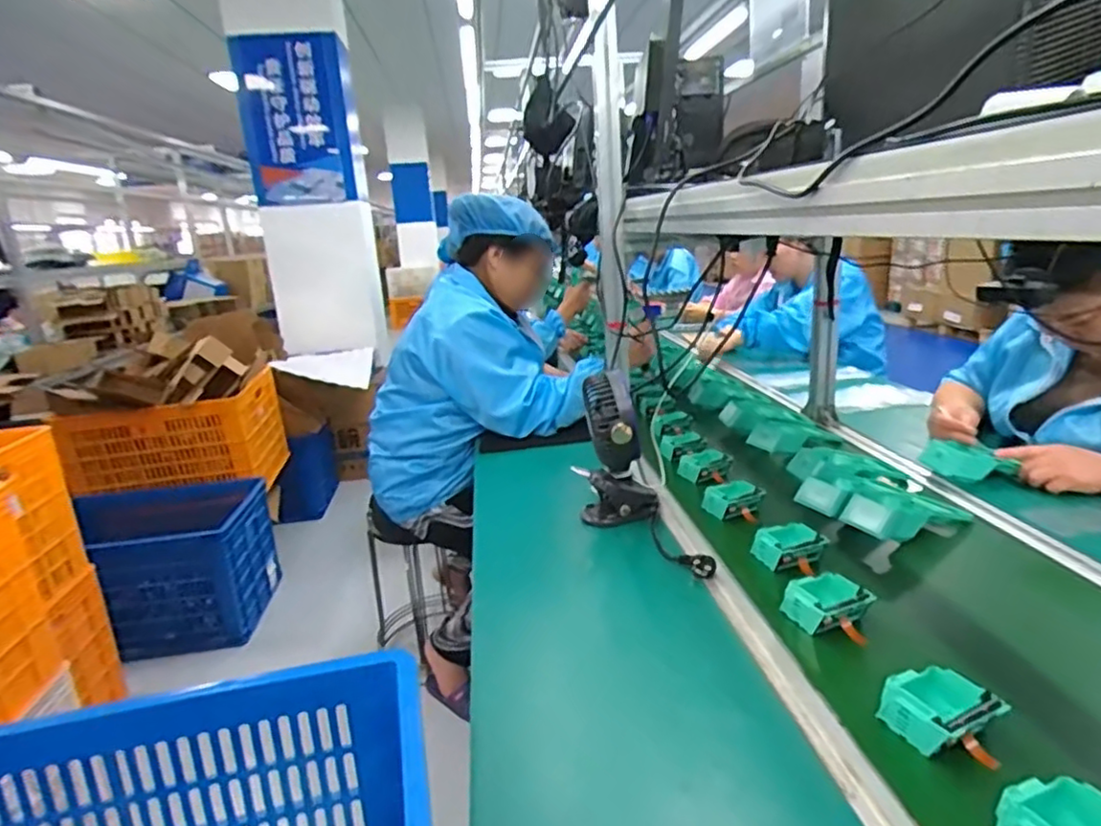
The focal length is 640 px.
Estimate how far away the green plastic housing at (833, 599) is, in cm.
75.0
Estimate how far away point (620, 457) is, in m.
0.953
